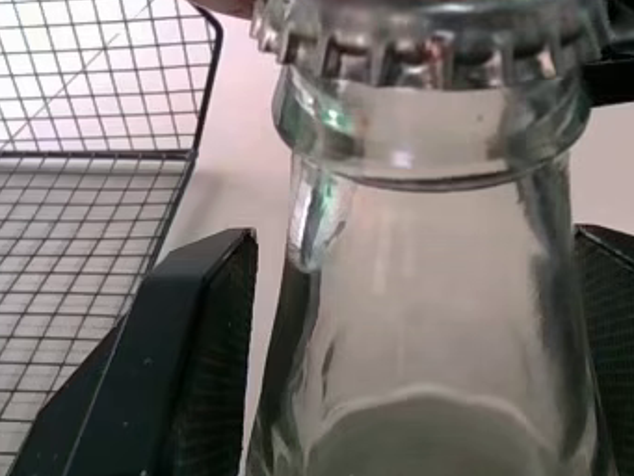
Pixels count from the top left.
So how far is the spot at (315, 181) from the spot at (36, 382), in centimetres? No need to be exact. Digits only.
21
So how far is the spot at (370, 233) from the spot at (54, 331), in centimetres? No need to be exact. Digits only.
23
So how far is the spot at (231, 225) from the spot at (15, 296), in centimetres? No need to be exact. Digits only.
9
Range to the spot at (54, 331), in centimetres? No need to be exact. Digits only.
28
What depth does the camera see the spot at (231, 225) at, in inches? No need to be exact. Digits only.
13
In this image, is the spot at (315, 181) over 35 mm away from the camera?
yes
